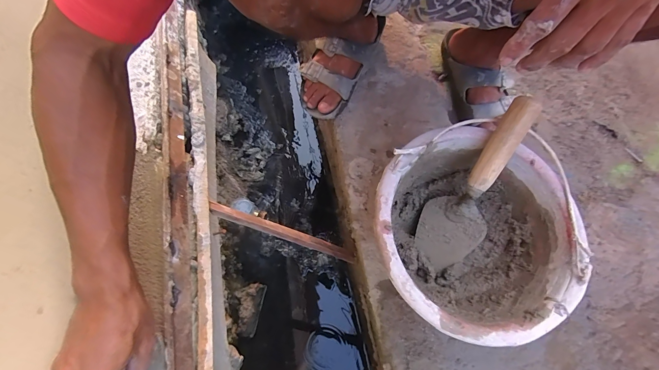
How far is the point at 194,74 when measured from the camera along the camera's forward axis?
50.5cm

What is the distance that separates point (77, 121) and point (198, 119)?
227mm

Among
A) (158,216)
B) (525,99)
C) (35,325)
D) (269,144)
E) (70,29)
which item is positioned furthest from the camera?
(269,144)

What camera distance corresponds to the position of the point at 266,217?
869 mm

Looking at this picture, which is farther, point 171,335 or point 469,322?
point 171,335

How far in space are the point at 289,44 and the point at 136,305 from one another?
37.35 inches

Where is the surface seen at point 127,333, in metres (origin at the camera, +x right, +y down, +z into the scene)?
(-0.192, 0.142, 0.280)

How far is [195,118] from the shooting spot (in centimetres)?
48.3

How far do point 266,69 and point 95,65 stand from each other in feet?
2.604

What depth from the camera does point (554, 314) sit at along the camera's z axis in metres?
0.318

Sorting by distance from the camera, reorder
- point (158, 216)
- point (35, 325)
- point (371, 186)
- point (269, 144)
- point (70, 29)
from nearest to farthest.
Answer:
point (70, 29)
point (35, 325)
point (158, 216)
point (371, 186)
point (269, 144)

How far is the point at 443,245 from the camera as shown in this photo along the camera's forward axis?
1.433 feet

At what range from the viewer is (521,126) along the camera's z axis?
1.153ft

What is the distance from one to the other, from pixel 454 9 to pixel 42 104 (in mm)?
530

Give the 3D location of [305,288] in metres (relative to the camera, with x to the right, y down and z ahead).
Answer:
(-0.067, 0.284, 0.804)

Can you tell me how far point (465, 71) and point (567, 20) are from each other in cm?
34.5

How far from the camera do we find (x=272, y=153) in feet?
3.041

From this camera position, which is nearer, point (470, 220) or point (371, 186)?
point (470, 220)

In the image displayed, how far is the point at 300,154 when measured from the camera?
36.38 inches

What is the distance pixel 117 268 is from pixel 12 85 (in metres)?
0.231

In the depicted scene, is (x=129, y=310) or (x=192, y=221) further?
(x=192, y=221)

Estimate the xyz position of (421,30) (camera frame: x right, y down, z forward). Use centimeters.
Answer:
(20.3, -34.3, 65.2)

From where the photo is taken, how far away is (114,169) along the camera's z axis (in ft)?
0.939
